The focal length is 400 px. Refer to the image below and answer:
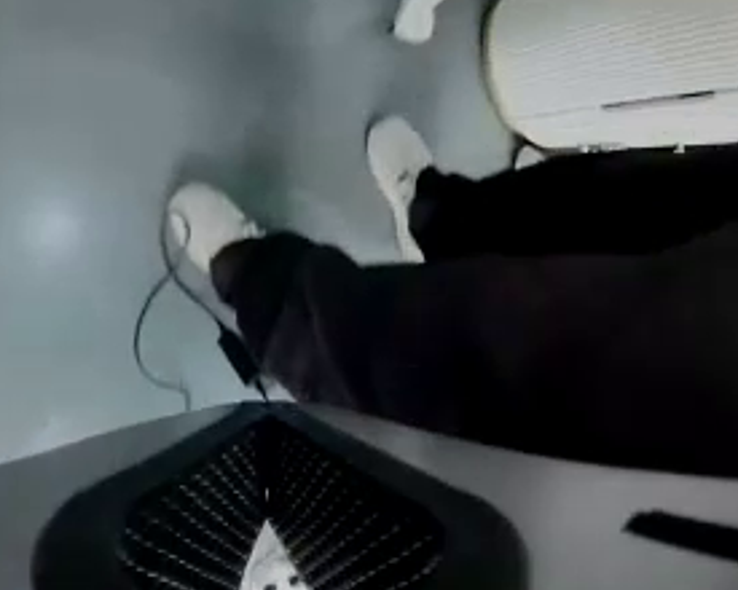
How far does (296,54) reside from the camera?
2.090ft

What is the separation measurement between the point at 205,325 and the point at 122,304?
148 millimetres

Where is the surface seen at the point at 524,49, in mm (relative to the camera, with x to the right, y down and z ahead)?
(376, -527, 812)

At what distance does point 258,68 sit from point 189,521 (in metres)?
0.701

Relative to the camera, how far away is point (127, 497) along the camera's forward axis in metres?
0.062

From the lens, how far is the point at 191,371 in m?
0.672

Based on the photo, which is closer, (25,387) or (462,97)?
(25,387)

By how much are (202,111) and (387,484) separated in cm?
65.5

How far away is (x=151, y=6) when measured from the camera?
47.6 centimetres

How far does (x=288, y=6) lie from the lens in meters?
0.604

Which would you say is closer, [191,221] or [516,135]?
[191,221]

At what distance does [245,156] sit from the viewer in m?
0.633

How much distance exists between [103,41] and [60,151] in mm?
192

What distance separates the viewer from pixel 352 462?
0.083m

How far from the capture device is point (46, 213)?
1.562 ft

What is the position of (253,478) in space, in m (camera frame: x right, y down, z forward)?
(-0.029, 0.051, 0.105)

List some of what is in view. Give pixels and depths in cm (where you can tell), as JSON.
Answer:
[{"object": "dark trouser leg", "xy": [615, 312]}, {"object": "grey floor", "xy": [55, 97], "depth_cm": 43.6}]

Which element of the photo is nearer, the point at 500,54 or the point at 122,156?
the point at 122,156
